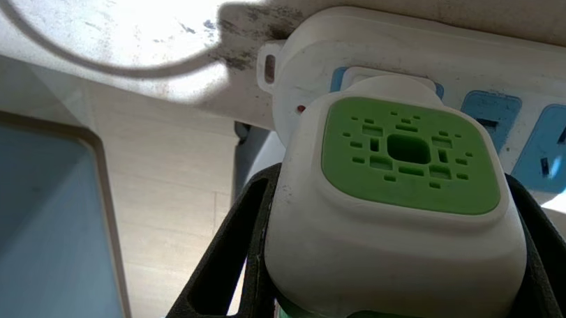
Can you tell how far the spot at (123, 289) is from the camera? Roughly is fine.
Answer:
165 centimeters
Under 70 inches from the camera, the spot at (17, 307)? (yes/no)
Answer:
Yes
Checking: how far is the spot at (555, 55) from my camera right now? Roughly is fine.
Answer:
13 centimeters
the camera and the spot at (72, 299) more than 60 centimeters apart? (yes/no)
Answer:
Yes
